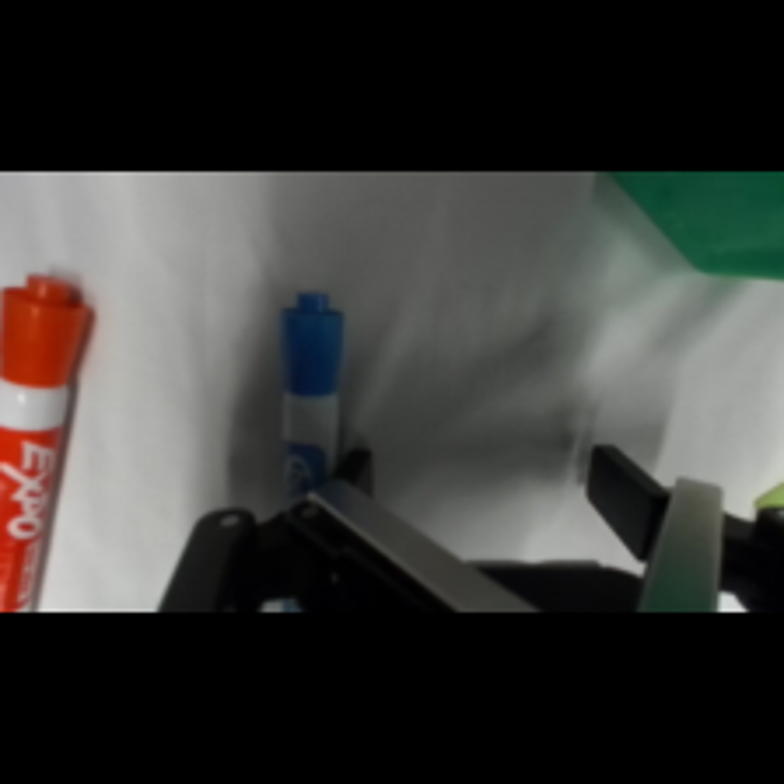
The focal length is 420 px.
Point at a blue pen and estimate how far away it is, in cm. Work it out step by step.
Pixel: (313, 330)
Endpoints: (285, 399), (337, 399)
Size in the image = 337 - 285 = 52 px
True size ~ 1.6 cm
Depth = focal length * true size / size in the image = 420 * 1.6 / 52 = 12.9 cm
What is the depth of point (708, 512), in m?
0.096
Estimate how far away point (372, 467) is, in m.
0.149
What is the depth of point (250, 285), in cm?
12.7
